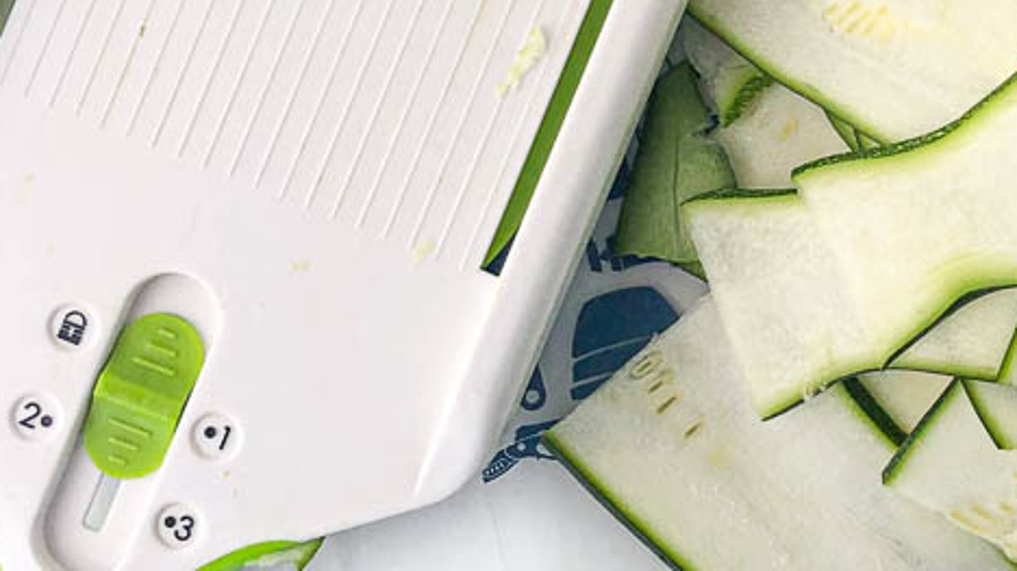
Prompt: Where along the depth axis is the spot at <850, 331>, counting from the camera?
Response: 39.4cm.

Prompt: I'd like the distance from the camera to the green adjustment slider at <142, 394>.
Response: 39.1cm.

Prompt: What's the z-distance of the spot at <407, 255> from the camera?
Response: 38.9cm.

